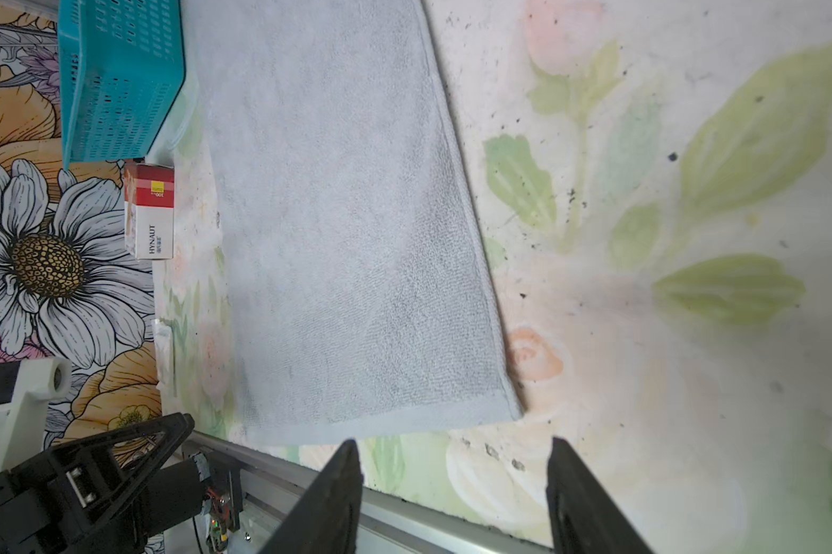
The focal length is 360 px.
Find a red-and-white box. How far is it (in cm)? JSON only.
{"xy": [146, 179], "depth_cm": 52.0}
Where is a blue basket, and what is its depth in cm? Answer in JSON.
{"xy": [118, 33], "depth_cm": 43.0}
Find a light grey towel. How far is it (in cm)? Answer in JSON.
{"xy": [369, 330], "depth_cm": 24.0}
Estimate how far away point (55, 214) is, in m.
0.615
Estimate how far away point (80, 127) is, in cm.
50.7
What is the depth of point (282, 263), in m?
0.321
